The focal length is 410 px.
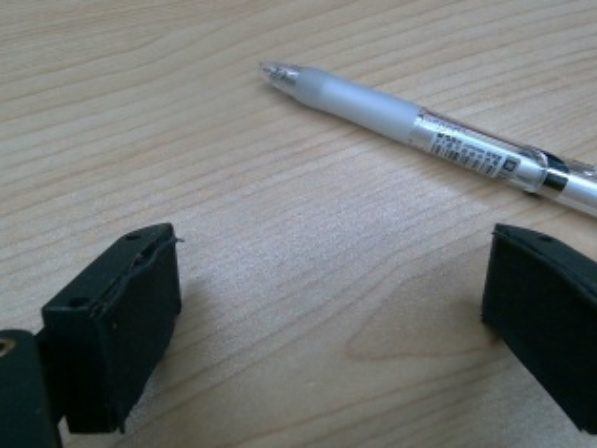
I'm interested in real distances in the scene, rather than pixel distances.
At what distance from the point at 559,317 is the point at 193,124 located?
11.0 cm

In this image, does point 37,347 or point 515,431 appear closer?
point 37,347

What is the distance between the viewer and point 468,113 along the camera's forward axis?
0.444ft

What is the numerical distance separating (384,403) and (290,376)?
2.2 centimetres

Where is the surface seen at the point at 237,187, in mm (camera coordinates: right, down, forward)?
(-18, -11, 120)

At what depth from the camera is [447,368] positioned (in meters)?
0.098

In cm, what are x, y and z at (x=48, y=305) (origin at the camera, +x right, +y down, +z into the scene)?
(-3.7, 1.2, 6.0)

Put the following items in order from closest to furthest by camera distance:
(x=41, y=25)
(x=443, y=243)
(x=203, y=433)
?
1. (x=203, y=433)
2. (x=443, y=243)
3. (x=41, y=25)

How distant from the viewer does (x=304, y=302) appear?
105 mm

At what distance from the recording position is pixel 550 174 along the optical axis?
0.114 meters

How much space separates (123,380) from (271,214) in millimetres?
61

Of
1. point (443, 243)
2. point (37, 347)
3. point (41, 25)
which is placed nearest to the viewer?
point (37, 347)

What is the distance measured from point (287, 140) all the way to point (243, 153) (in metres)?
0.014

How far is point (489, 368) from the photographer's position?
9.8cm

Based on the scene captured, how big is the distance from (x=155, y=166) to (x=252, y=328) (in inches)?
2.27

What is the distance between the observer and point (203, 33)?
0.152 m

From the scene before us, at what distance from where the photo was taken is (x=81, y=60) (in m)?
0.144

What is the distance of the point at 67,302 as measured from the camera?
0.199 ft

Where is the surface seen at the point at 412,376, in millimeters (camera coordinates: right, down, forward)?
(27, 36, 97)

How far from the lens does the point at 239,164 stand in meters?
0.124

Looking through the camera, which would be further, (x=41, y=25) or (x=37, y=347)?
(x=41, y=25)

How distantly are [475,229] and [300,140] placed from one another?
0.058 metres
